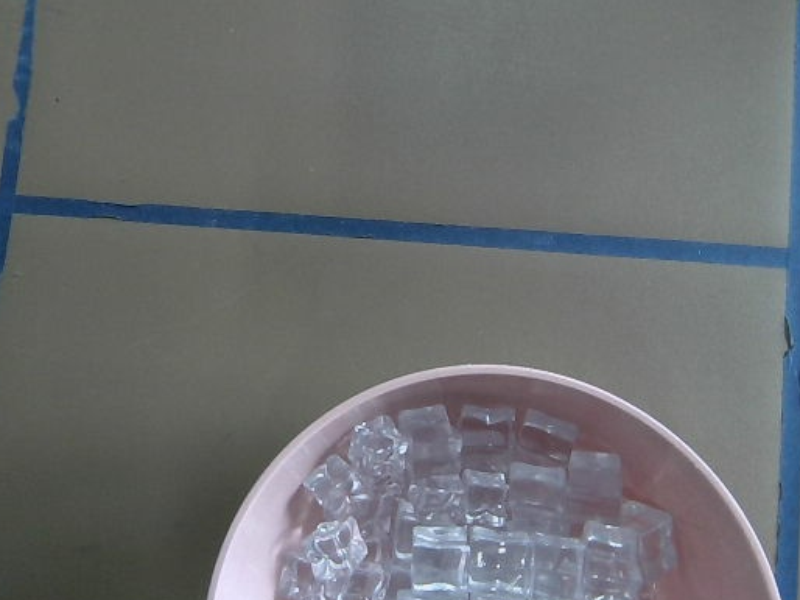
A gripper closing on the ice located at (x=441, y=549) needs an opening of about 22 millimetres.
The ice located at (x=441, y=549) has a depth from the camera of 296 millimetres.
